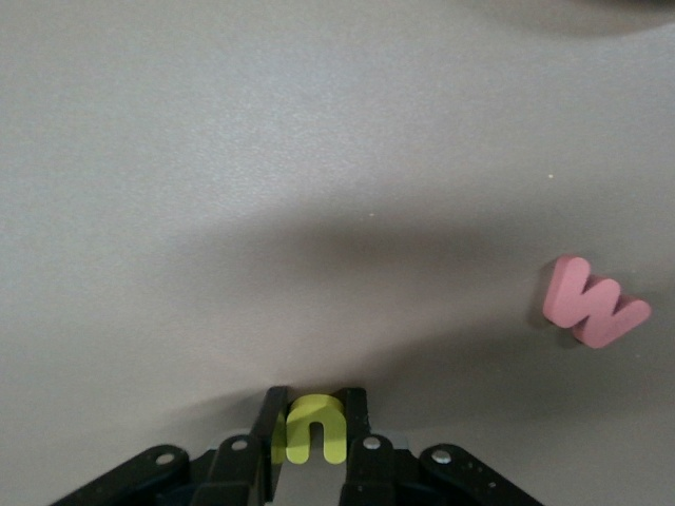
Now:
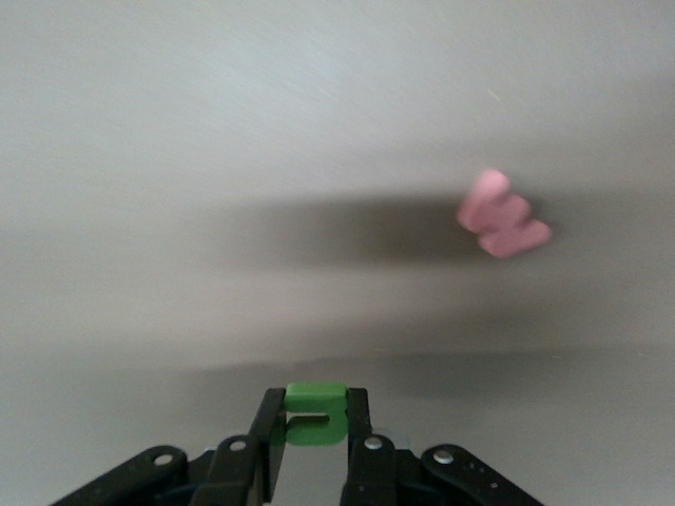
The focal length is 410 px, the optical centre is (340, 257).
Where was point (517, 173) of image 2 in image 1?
[592, 250]
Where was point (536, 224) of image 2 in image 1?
[631, 303]
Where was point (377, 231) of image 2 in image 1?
[448, 346]
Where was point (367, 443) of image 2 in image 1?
on the gripper
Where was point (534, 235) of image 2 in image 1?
[631, 316]
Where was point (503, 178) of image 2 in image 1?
[582, 262]
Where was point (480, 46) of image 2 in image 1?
[522, 127]
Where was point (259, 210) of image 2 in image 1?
[311, 350]
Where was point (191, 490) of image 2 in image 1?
on the gripper
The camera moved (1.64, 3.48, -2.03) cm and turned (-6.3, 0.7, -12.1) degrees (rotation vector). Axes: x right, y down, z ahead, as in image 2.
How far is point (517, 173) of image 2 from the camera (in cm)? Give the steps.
Same point in image 1: (592, 250)
Lens distortion: small
Corrected for the turn = (592, 250) rotated by (6.3, -0.7, 12.1) degrees = (586, 258)
Disparity in y = 258 - 173 = 85 px
Pixels from centre = 258 - 257 = 1 px
Depth = (focal length * move down - pixels from centre * move ahead) / disparity = (410 * 3.48 - 1 * (-2.03)) / 85 = (1426.8 - (-2.03)) / 85 = 1428.83 / 85 = 16.8 cm
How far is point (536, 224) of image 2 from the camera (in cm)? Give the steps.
Same point in image 1: (631, 303)
Lens distortion: small
Corrected for the turn = (631, 303) rotated by (6.3, -0.7, 12.1) degrees = (609, 316)
Disparity in y = 316 - 224 = 92 px
Pixels from centre = 316 - 257 = 59 px
Depth = (focal length * move down - pixels from centre * move ahead) / disparity = (410 * 3.48 - 59 * (-2.03)) / 92 = (1426.8 - (-119.77)) / 92 = 1546.57 / 92 = 16.8 cm
